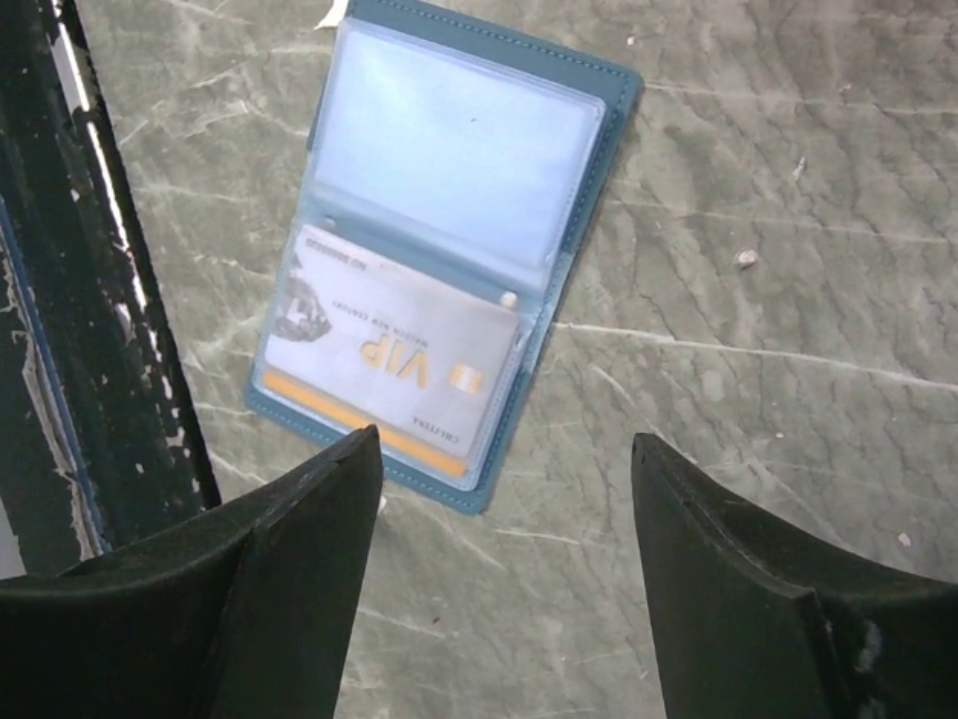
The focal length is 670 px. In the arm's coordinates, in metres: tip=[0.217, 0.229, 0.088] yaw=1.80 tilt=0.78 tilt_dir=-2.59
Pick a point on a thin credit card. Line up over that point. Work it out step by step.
Thin credit card: at (387, 351)
Going straight down, the gripper lands at: (582, 388)
Gap right in the picture: about -0.069 m
Gap up in the picture: about 0.012 m
Picture right, in the arm's axes = (cos(yaw), sin(yaw)) = (cos(1.80), sin(1.80)) = (-0.227, 0.974)
Picture up, in the arm's axes = (-sin(yaw), cos(yaw)) = (-0.974, -0.227)
Move = gap right * picture right + gap up * picture up = -0.069 * (-0.227, 0.974) + 0.012 * (-0.974, -0.227) = (0.004, -0.070) m
New position = tip + move = (0.217, 0.229) + (0.004, -0.070) = (0.221, 0.159) m
Length of the move = sqrt(0.004^2 + (-0.070)^2) = 0.070 m
Already lined up (within 0.02 m)? 0.070 >= 0.02, so no
